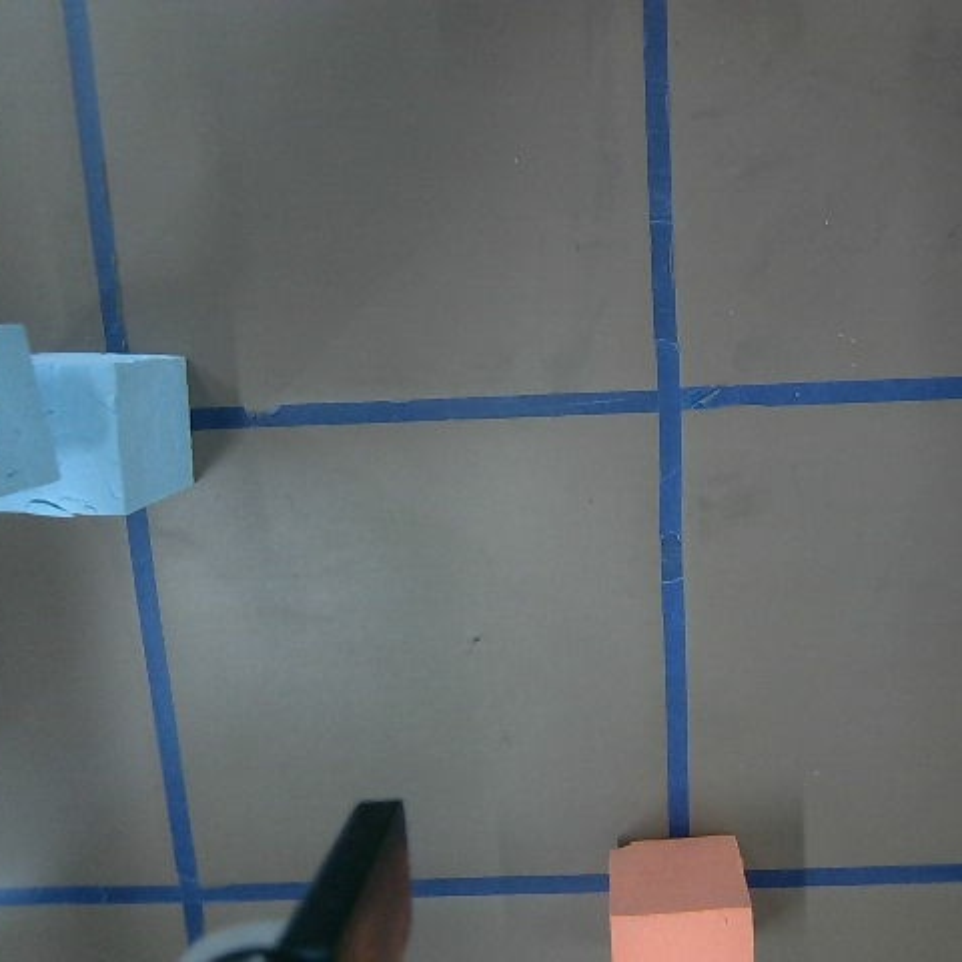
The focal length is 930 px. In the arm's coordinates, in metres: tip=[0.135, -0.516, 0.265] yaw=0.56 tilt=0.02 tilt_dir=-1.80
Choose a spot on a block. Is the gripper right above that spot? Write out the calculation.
Block: pixel (680, 892)
Where the gripper would land: (651, 533)
Gap right in the image: about 0.008 m
Gap up in the image: about -0.154 m
Image right, in the arm's axes = (cos(yaw), sin(yaw)) = (cos(0.56), sin(0.56)) = (0.847, 0.531)
Image up, in the arm's axes = (-sin(yaw), cos(yaw)) = (-0.531, 0.847)
Move = gap right * image right + gap up * image up = 0.008 * (0.847, 0.531) + (-0.154) * (-0.531, 0.847) = (0.089, -0.126) m
Target = tip + move = (0.135, -0.516) + (0.089, -0.126) = (0.224, -0.642) m
Length of the move = sqrt(0.089^2 + (-0.126)^2) = 0.154 m
Lined up (within 0.02 m)? 0.154 >= 0.02, so no
